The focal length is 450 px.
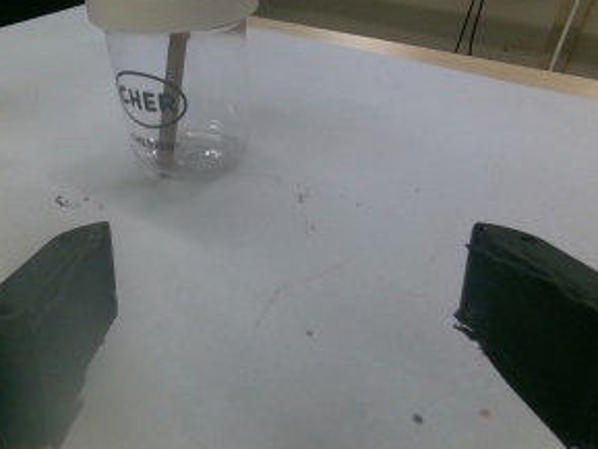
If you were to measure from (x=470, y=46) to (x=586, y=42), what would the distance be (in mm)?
279

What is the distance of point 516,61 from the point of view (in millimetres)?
1367

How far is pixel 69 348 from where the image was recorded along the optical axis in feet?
0.234

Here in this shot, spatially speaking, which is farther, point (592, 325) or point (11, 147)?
point (11, 147)

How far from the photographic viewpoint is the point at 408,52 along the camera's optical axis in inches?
19.00

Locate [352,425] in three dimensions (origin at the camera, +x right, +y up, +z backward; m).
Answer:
(0.017, -0.065, -0.149)

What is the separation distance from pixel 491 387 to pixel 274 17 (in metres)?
1.685

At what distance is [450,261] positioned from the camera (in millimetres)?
209

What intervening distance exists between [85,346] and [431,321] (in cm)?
13.8

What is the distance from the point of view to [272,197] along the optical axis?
0.795ft

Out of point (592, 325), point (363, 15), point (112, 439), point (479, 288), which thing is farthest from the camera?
point (363, 15)

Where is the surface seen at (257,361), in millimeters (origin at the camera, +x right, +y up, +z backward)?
(-16, -50, -165)

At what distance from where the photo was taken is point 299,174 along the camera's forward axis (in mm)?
259

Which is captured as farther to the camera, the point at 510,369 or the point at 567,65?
the point at 567,65

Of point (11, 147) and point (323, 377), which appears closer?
point (323, 377)

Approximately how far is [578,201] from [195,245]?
19.6 cm

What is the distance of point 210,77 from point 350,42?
33.5cm

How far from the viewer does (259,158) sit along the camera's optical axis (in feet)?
0.890

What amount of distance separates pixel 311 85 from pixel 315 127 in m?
0.070

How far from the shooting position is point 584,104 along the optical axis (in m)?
0.335

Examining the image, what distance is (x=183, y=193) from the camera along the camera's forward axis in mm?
242

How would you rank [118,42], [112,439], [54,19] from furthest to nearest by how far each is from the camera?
[54,19] → [118,42] → [112,439]

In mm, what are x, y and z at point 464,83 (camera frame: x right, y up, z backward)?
(127, 109, -363)
